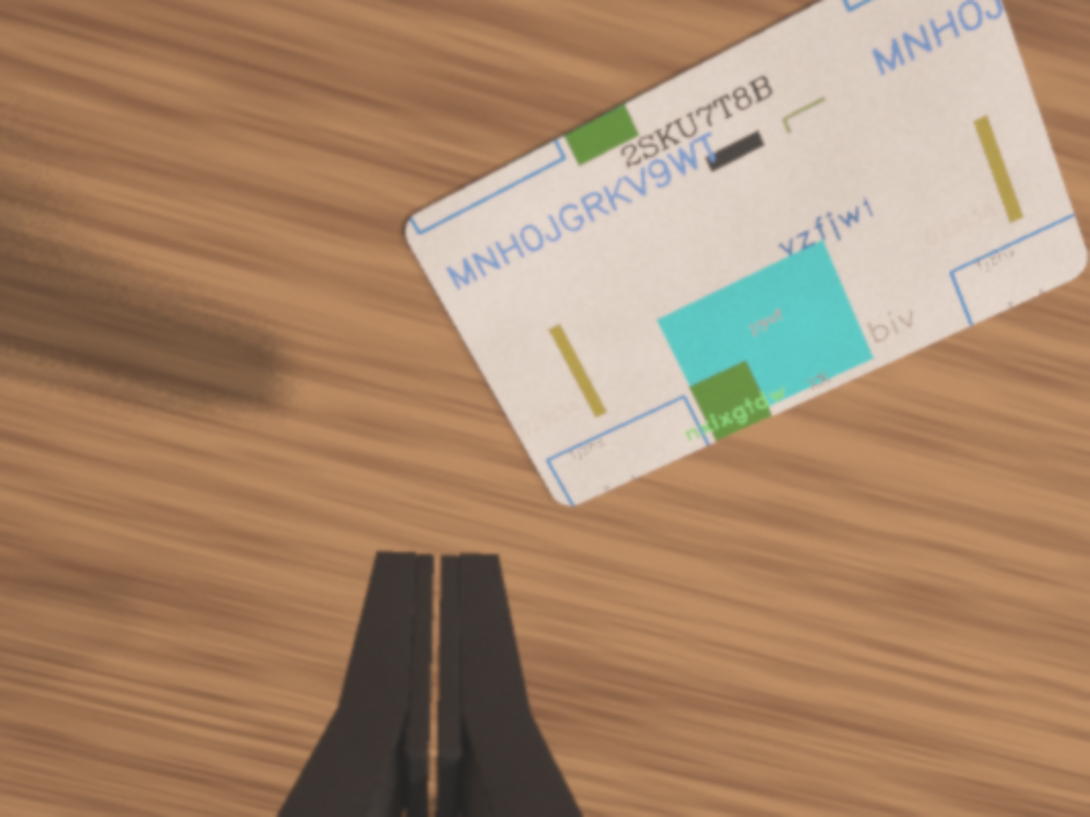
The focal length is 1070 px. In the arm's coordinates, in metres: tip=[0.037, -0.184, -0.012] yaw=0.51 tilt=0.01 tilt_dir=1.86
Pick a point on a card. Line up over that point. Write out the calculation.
Card: at (760, 225)
Spot straight below the gripper: (439, 435)
Gap right in the picture ≈ 0.046 m
Gap up in the picture ≈ 0.035 m
Picture right, in the arm's axes = (cos(yaw), sin(yaw)) = (cos(0.51), sin(0.51)) = (0.873, 0.488)
Picture up, in the arm's axes = (-sin(yaw), cos(yaw)) = (-0.488, 0.873)
Move = gap right * picture right + gap up * picture up = 0.046 * (0.873, 0.488) + 0.035 * (-0.488, 0.873) = (0.023, 0.053) m
Target = tip + move = (0.037, -0.184) + (0.023, 0.053) = (0.060, -0.131) m
Distance to move = sqrt(0.023^2 + 0.053^2) = 0.058 m
Lined up before the move (within 0.02 m)? 0.058 >= 0.02, so no
